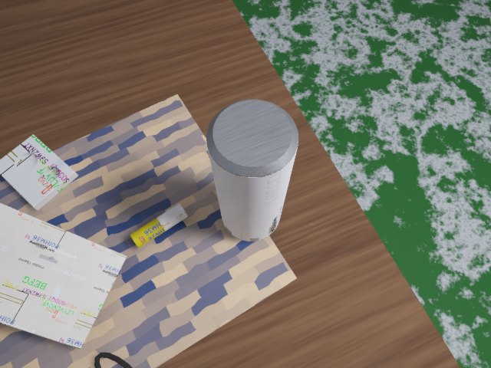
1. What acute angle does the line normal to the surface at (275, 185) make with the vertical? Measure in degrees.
around 90 degrees
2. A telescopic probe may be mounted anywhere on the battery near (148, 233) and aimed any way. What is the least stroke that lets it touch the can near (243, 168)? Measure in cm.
around 3.0 centimeters
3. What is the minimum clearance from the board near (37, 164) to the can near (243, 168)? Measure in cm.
around 14.6 centimeters
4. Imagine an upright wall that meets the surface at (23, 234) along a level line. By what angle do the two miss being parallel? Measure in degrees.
around 63 degrees
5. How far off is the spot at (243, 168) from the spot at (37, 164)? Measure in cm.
around 24.6 centimeters
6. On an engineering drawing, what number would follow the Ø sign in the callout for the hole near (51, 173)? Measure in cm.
around 1.6 centimeters
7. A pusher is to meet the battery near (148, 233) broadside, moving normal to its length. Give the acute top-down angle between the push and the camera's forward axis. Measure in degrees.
around 36 degrees
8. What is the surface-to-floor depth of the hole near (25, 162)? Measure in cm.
around 0.4 centimeters
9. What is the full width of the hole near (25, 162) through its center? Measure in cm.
around 2.2 centimeters
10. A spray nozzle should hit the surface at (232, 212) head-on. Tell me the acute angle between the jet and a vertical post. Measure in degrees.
around 90 degrees
